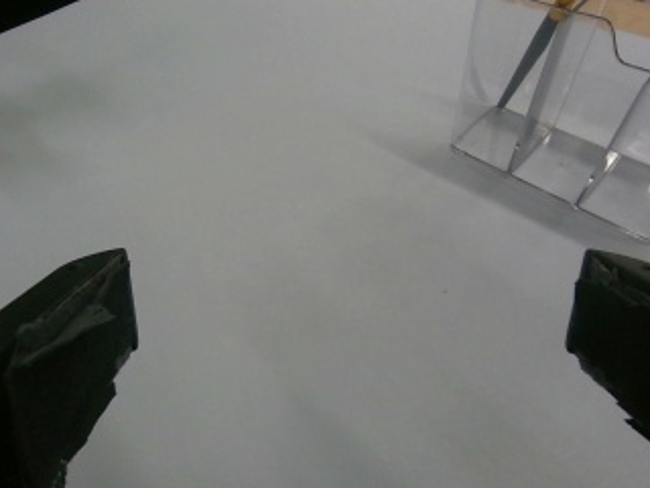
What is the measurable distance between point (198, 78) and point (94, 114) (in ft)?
0.29

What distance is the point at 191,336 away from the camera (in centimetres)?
22.4

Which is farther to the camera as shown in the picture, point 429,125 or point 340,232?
point 429,125

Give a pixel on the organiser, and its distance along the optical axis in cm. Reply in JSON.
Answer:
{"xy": [590, 131], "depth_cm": 22.8}

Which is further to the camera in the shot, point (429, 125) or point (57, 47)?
point (57, 47)

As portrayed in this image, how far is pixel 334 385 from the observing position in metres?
0.20

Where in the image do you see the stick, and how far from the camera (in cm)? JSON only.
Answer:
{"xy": [529, 51], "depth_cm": 21.3}

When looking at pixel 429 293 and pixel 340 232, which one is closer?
pixel 429 293

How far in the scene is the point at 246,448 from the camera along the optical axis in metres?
0.19

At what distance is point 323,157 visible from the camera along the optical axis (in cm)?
29.7

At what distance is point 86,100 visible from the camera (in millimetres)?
359

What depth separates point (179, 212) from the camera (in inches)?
10.88

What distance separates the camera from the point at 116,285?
0.258 ft

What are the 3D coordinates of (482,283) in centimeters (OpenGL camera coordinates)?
(8.1, -2.0, -23.1)

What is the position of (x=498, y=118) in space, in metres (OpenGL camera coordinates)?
(0.098, 0.070, -0.252)

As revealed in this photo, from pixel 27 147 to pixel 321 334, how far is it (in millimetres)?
278

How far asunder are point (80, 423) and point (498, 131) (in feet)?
0.83

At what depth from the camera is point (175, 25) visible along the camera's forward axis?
1.394 ft

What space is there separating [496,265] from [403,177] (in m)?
0.08
